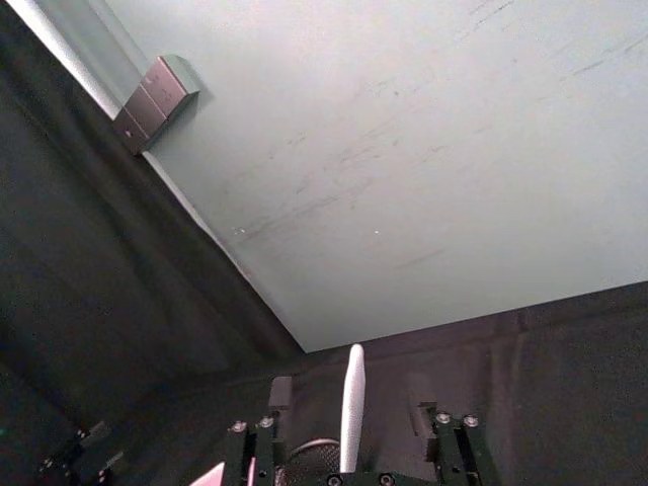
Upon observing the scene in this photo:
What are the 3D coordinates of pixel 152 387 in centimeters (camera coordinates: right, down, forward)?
(-41.7, 35.1, 96.7)

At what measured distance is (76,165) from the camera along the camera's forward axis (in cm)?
91.7

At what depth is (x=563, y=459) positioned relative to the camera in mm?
271

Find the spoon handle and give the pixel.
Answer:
[353, 410]

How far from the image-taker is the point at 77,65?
914 mm

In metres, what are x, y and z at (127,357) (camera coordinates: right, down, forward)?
(-0.466, 0.272, 0.941)

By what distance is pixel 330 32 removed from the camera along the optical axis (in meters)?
0.655

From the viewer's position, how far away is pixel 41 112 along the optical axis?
2.920 feet

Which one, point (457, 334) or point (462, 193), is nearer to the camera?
point (457, 334)

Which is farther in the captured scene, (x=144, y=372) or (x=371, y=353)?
(x=144, y=372)

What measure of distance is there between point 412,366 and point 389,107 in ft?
1.437

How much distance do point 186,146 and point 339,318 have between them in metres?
0.554

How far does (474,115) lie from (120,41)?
0.737 metres

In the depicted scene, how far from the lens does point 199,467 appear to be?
0.528m

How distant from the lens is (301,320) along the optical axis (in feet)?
3.523

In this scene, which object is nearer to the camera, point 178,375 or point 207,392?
point 207,392

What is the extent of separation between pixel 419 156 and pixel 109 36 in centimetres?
70.4

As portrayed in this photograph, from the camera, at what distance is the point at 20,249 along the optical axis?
840 mm
